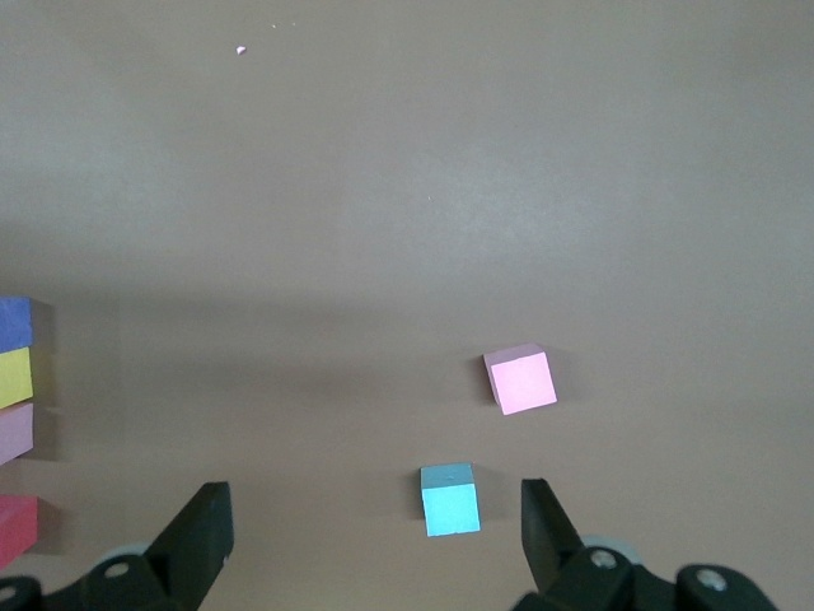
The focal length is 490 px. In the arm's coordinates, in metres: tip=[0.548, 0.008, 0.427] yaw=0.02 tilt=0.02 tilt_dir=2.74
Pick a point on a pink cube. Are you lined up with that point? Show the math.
Pink cube: at (518, 369)
Going straight down, the gripper lands at: (404, 318)
Offset right in the image ~ 0.125 m
Offset up in the image ~ -0.052 m
Image right, in the arm's axes = (cos(yaw), sin(yaw)) = (cos(0.02), sin(0.02)) = (1.000, 0.020)
Image up, in the arm's axes = (-sin(yaw), cos(yaw)) = (-0.020, 1.000)
Move = offset right * image right + offset up * image up = 0.125 * (1.000, 0.020) + (-0.052) * (-0.020, 1.000) = (0.126, -0.049) m
Target = tip + move = (0.548, 0.008) + (0.126, -0.049) = (0.674, -0.041) m
Distance to move = sqrt(0.126**2 + (-0.049)**2) = 0.135 m
Lined up (within 0.02 m)? 0.135 >= 0.02, so no
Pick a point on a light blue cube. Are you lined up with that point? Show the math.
Light blue cube: at (448, 484)
Going straight down, the gripper lands at: (404, 318)
Offset right in the image ~ 0.048 m
Offset up in the image ~ -0.191 m
Image right, in the arm's axes = (cos(yaw), sin(yaw)) = (cos(0.02), sin(0.02)) = (1.000, 0.020)
Image up, in the arm's axes = (-sin(yaw), cos(yaw)) = (-0.020, 1.000)
Move = offset right * image right + offset up * image up = 0.048 * (1.000, 0.020) + (-0.191) * (-0.020, 1.000) = (0.052, -0.190) m
Target = tip + move = (0.548, 0.008) + (0.052, -0.190) = (0.600, -0.182) m
Distance to move = sqrt(0.052**2 + (-0.190)**2) = 0.197 m
Lined up (within 0.02 m)? 0.197 >= 0.02, so no
